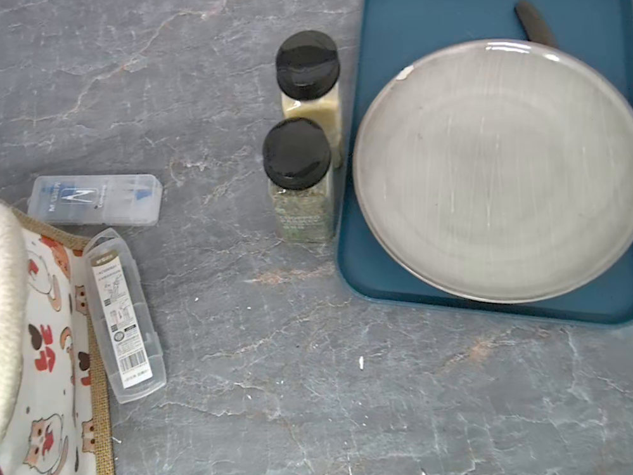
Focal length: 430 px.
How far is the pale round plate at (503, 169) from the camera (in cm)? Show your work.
True span ≈ 20.0 cm
Edges: (502, 40), (502, 302)
Apparent span = 302 - 40 = 262 px
Depth = focal length * true span / apparent span = 430 * 20.0 / 262 = 32.8 cm
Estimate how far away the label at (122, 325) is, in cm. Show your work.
True span ≈ 11.3 cm
Edges: (103, 255), (138, 383)
Apparent span = sqrt((138 - 103)^2 + (383 - 255)^2) = 133 px
Depth = focal length * true span / apparent span = 430 * 11.3 / 133 = 36.5 cm
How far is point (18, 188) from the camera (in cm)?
42.9
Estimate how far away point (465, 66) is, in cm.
35.2
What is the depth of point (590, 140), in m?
0.322
